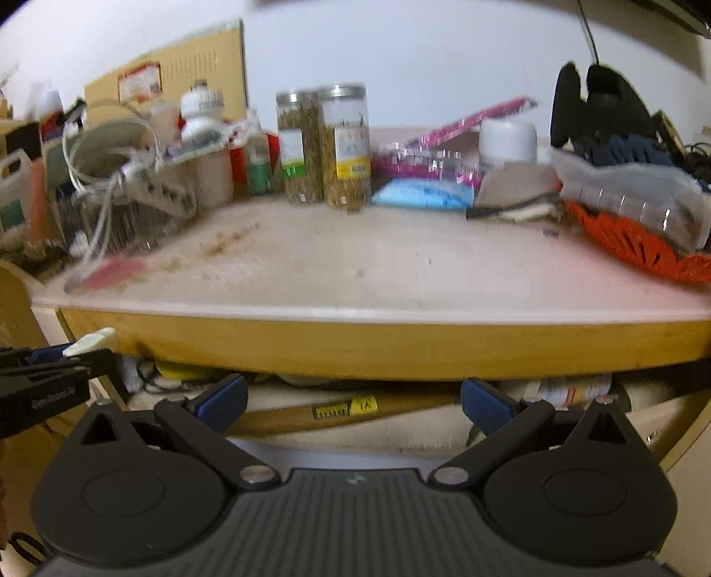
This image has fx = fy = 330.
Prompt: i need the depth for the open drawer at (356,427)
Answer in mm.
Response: From the lens, the open drawer at (356,427) is about 334 millimeters away.

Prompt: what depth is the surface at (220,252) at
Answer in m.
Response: In camera coordinates, the surface at (220,252) has a depth of 0.305 meters.

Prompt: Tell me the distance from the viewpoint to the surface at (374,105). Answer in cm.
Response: Relative to the camera, the surface at (374,105) sits at a depth of 50.5 centimeters.

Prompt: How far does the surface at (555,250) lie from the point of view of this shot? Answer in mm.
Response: The distance between the lens and the surface at (555,250) is 271 millimeters.

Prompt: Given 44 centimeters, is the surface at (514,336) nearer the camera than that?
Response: yes

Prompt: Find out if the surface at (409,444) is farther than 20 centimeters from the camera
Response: yes

